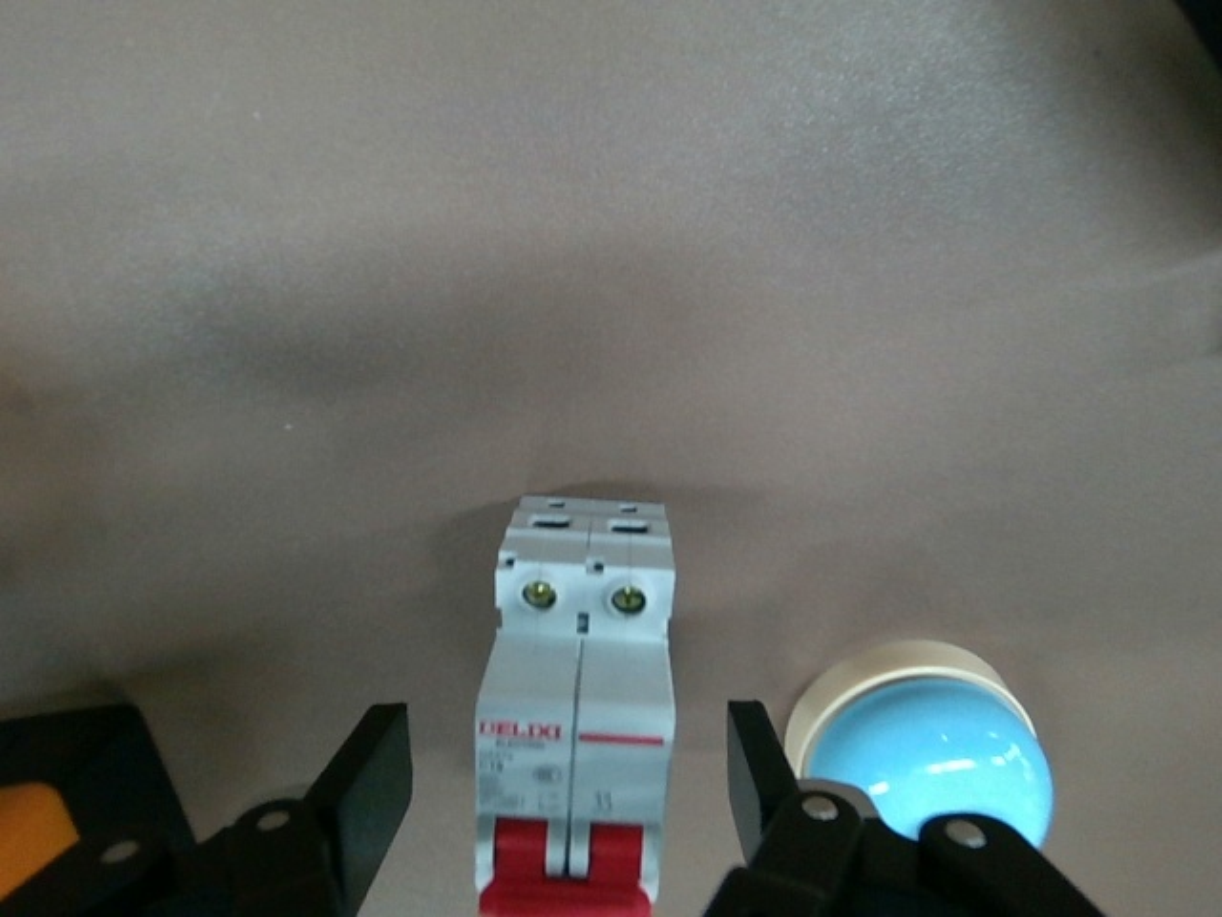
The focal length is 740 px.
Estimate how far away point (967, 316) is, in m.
0.170
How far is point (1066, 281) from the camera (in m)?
0.167
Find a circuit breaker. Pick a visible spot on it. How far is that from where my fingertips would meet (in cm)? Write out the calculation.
Where the fingertips would meet: at (567, 730), depth ≈ 16.4 cm
Circuit breaker: at (575, 715), depth ≈ 13.3 cm
Ahead = object depth − fingertip depth = 13.3 − 16.4 = -3.1 cm
Right of the fingertips ≈ 0.4 cm
Down from the fingertips ≈ -1.4 cm
Straight-line distance = √(ahead² + right² + down²) = √((-3.1)² + 0.4² + (-1.4)²) = 3.4 cm
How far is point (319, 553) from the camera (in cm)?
19.1
